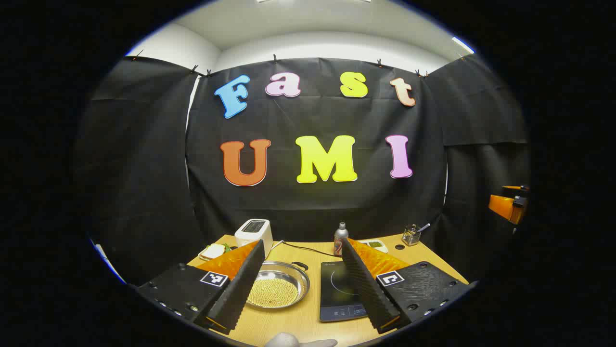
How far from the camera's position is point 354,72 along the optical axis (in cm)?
82.2

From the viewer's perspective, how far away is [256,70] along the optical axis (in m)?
0.813

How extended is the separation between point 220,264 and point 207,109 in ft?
3.683

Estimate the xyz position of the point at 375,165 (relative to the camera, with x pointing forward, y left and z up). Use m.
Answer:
(0.818, -0.387, 0.067)

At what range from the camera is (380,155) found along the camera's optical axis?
2.679ft

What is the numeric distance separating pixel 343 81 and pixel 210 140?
0.960 m

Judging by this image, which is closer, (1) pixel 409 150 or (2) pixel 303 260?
(2) pixel 303 260

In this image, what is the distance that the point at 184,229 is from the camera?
2.194 ft

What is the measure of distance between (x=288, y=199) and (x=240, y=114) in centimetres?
64.9

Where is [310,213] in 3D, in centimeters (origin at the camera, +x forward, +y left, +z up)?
(81.6, -1.5, -23.4)

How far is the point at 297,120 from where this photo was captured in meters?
0.822

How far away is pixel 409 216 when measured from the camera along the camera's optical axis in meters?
0.790

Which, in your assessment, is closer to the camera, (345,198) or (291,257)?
(291,257)

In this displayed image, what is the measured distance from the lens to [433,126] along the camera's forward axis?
0.720 m

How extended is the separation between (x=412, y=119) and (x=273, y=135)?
0.902 metres

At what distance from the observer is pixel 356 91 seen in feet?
2.704
